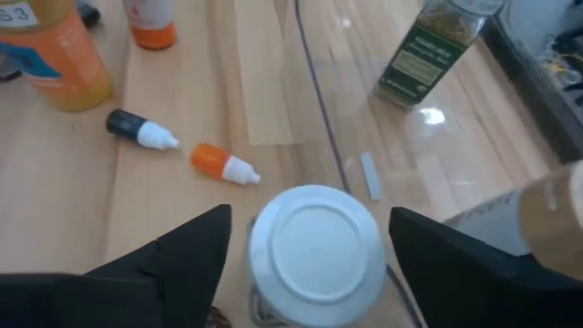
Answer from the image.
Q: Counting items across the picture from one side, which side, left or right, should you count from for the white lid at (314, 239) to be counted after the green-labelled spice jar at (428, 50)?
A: Right.
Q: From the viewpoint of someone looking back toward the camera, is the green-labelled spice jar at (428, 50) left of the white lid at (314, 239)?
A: Yes.
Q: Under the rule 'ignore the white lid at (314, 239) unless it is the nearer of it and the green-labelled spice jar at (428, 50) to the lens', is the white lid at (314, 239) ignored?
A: No.
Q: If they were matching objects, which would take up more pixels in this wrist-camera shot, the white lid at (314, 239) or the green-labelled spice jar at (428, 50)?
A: The white lid.
